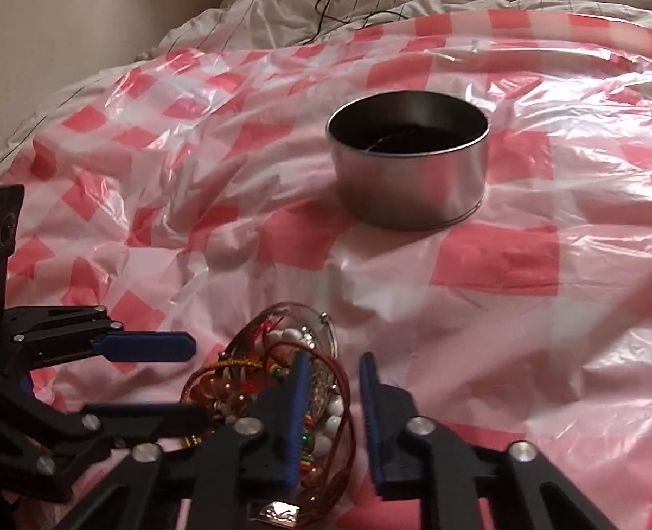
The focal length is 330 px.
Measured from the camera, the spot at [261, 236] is 8.1 inches away.
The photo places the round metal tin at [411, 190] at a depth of 6.5 inches.
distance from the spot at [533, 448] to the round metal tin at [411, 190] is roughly 5.3 inches
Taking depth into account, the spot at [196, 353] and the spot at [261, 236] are 3.2 inches apart.
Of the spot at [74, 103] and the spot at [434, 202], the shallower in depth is the spot at [434, 202].
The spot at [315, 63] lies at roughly 18.0 inches from the camera.
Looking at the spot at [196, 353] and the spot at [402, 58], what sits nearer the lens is the spot at [196, 353].
